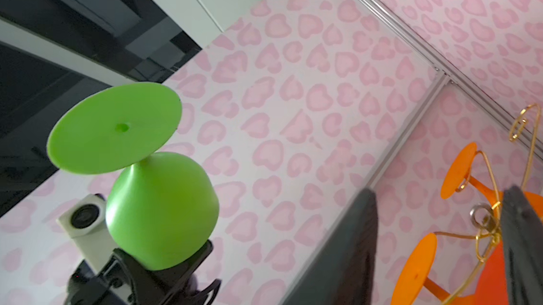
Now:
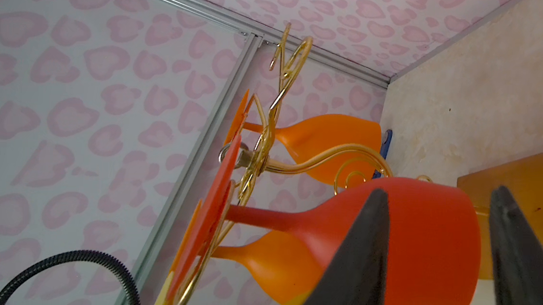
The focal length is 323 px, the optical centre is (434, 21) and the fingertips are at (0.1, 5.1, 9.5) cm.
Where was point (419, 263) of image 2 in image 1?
out of view
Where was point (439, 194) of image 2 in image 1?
out of view
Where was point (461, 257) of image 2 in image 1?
out of view
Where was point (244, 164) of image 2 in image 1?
[489, 229]
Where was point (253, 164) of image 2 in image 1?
[495, 231]
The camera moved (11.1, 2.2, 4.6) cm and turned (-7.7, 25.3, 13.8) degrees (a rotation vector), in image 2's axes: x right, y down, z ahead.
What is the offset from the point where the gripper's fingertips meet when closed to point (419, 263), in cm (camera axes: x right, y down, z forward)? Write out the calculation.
Same point in image 1: out of view, so can't triangulate
Depth ≈ 20.4 cm
Right of the camera ≈ -1.0 cm
Down from the camera ≈ 14.3 cm
From the fingertips = (right, down, depth) - fingertips = (-1.0, 14.3, 20.4) - (0.1, 5.1, 9.5) = (-1.1, 9.2, 10.9) cm
Would closing now pinch that exact spot? no
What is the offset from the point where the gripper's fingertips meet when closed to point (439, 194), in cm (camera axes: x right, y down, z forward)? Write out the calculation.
Same point in image 1: out of view, so can't triangulate
Depth ≈ 23.9 cm
Right of the camera ≈ 0.4 cm
Down from the camera ≈ 11.9 cm
From the fingertips = (right, down, depth) - fingertips = (0.4, 11.9, 23.9) - (0.1, 5.1, 9.5) = (0.3, 6.8, 14.4) cm
Would closing now pinch that exact spot? no
